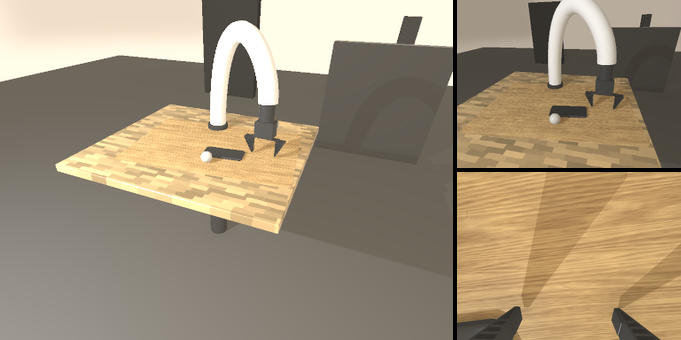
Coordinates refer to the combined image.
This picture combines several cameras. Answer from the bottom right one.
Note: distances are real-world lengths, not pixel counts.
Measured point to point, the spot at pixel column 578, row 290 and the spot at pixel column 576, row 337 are 69mm apart.
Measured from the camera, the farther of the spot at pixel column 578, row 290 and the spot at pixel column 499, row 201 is the spot at pixel column 578, row 290.
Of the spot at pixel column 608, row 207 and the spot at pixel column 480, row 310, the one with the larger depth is the spot at pixel column 480, row 310.
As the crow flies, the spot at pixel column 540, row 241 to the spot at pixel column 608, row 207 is 51mm.
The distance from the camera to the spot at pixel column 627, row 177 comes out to 61mm.
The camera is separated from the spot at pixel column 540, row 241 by 76mm.
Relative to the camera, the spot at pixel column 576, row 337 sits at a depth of 121mm.
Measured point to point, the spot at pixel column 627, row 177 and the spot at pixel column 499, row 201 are 78mm apart.
